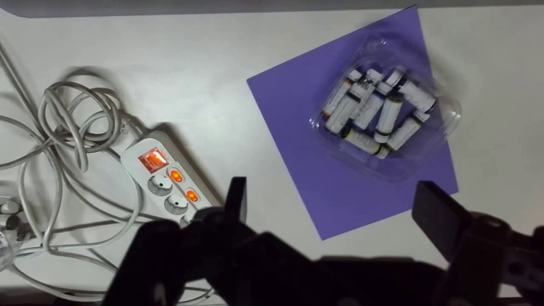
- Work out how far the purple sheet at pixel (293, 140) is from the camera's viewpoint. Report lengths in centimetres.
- I'd estimate 50.6 cm.
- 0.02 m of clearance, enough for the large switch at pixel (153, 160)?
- no
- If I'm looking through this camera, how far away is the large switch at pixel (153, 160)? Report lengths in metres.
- 0.474 m.
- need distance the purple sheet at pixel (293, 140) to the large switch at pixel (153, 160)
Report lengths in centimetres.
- Roughly 22.0 cm in a straight line.
